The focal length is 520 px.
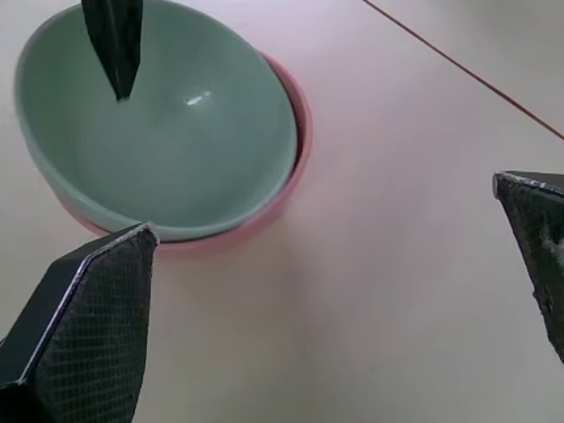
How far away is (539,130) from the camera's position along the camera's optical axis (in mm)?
332

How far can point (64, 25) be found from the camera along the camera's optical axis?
0.231 metres

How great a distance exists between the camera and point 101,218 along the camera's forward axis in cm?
20.6

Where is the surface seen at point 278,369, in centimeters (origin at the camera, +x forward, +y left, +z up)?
(23.8, 0.1, -7.2)

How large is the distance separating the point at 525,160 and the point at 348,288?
14.7cm

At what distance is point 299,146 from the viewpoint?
274 millimetres

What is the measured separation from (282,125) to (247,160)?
0.026 metres

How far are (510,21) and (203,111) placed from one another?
10.34 inches

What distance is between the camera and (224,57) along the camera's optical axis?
275mm

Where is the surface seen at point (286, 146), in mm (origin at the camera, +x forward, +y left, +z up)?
(264, -2, 33)

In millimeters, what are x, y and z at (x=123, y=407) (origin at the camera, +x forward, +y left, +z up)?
(78, 24, -29)

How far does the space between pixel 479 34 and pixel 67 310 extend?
383mm

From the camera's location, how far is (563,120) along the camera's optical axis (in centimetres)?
33.8

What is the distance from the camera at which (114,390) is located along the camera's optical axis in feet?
0.252

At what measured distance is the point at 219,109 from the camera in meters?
0.273

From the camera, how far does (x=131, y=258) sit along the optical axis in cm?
9.1

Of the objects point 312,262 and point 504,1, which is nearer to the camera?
point 312,262

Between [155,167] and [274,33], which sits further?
[274,33]

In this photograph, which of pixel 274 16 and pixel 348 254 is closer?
pixel 348 254

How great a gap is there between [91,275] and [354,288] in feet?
0.649

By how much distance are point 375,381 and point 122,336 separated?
0.591 ft
